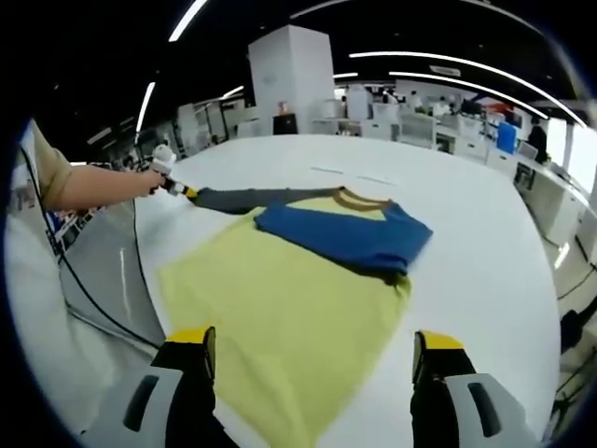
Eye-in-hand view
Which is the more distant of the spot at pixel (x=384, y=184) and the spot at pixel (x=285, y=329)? The spot at pixel (x=384, y=184).
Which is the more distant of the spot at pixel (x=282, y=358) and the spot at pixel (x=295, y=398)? The spot at pixel (x=282, y=358).
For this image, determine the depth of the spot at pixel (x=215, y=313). 0.228 meters.
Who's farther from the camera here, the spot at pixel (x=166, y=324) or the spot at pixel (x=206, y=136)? The spot at pixel (x=206, y=136).
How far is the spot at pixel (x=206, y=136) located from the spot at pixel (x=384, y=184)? 5.931 meters.
